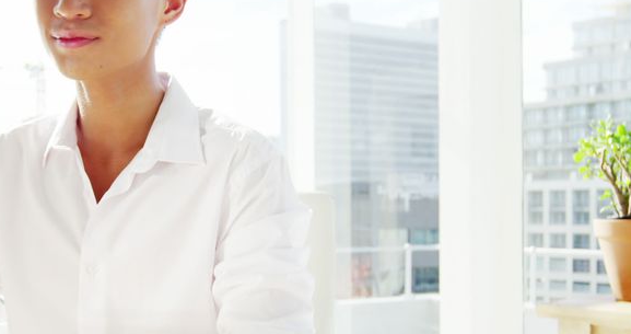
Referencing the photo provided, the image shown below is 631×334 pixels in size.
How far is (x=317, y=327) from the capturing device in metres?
1.64

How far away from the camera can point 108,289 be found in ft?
4.62

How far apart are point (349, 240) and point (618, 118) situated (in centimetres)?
130

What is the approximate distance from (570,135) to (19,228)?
1.77 meters

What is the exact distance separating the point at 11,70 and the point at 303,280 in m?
2.51

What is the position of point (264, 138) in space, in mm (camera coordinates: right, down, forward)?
(-90, -49, 1510)

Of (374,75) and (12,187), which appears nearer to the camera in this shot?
(12,187)

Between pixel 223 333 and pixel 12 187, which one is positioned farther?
pixel 12 187

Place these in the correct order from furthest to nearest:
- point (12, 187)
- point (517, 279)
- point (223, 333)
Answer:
point (517, 279), point (12, 187), point (223, 333)

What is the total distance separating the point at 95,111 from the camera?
154 centimetres

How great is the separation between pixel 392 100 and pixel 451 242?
736 mm

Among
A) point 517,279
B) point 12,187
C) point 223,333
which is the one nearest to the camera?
point 223,333

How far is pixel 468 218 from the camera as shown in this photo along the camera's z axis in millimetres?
2771

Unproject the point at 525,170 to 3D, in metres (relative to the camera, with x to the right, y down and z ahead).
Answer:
(0.65, 0.01, 2.78)

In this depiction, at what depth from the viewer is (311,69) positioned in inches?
148

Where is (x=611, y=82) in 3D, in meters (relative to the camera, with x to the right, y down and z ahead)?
(0.86, -0.24, 2.61)

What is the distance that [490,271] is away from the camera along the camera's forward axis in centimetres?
274

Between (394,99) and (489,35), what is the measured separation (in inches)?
26.0

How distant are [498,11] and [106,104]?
1.59 m

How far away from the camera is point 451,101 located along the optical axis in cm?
284

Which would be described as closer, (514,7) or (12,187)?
(12,187)

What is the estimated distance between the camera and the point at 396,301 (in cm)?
336

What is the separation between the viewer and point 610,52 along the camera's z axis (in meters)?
2.62
